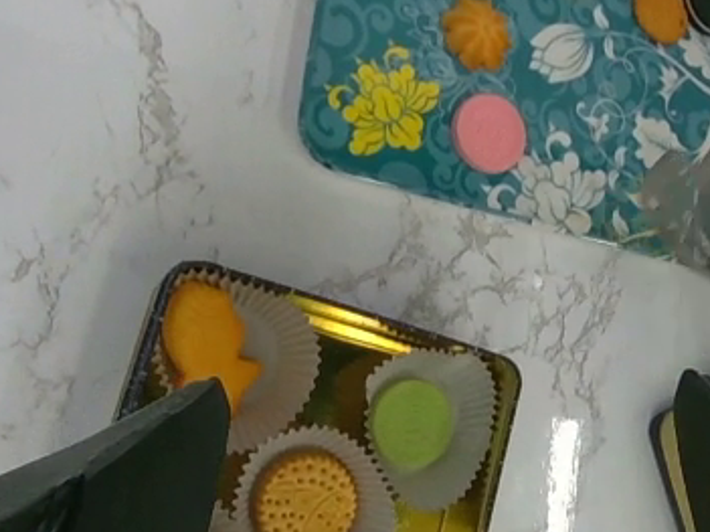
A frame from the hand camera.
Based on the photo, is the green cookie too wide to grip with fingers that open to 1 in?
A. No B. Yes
B
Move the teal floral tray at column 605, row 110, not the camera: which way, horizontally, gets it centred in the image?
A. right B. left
B
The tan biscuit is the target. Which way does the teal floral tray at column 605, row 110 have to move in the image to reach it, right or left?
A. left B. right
A
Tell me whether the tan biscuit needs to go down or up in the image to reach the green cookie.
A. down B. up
B
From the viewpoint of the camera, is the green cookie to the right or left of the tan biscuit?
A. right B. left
A
